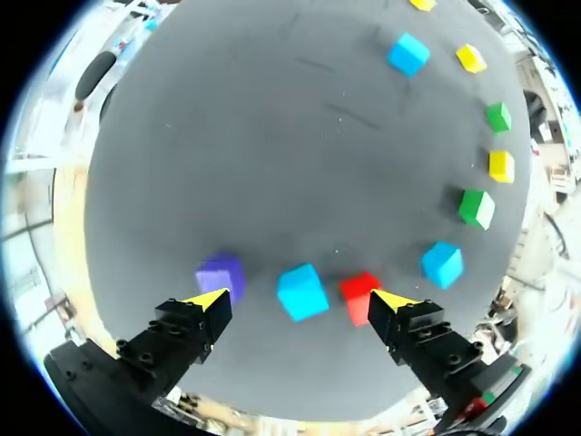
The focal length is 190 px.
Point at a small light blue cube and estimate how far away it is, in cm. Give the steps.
Location: (301, 295)
Edge pixels: (280, 301), (322, 285)
Span in pixels = sqrt((322 - 280)**2 + (301 - 285)**2) = 45 px
Physical span ~ 3.2 cm
Depth = focal length * physical span / span in pixels = 190 * 3.2 / 45 = 13.5 cm
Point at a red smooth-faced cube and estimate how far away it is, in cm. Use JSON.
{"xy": [356, 288], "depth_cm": 14.7}
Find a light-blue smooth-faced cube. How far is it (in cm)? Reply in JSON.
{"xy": [442, 263], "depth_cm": 13.2}
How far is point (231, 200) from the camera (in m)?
0.146
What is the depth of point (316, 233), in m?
0.153
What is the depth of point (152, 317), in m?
0.171
